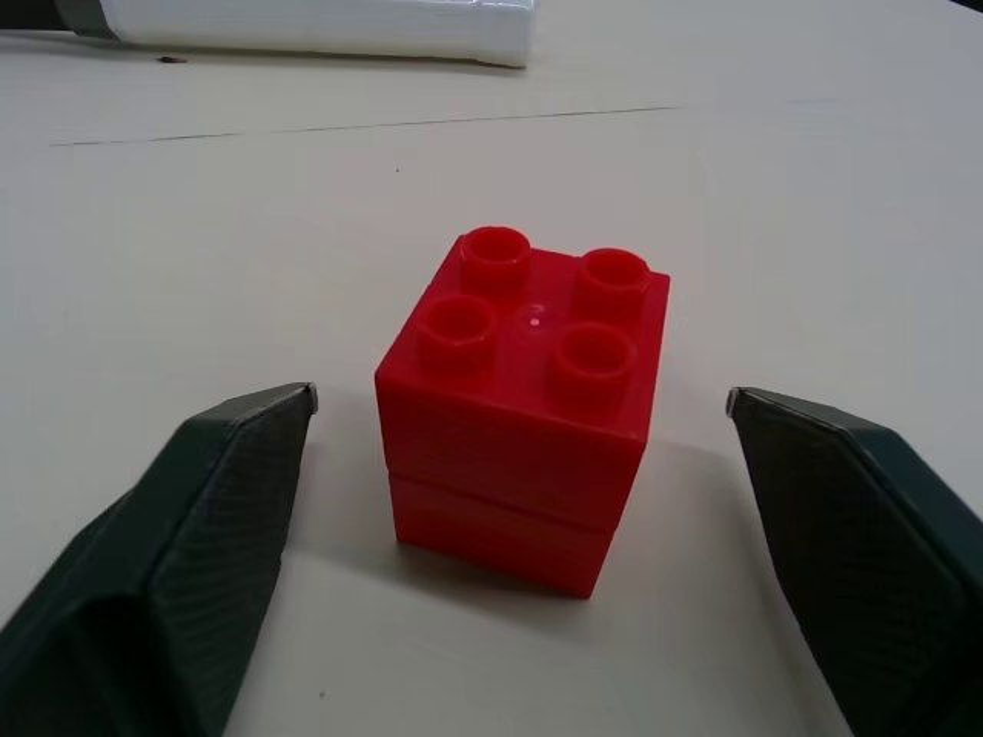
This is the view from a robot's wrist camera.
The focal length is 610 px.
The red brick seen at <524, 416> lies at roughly 6.8 cm from the camera.
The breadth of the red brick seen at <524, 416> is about 3.2 cm.
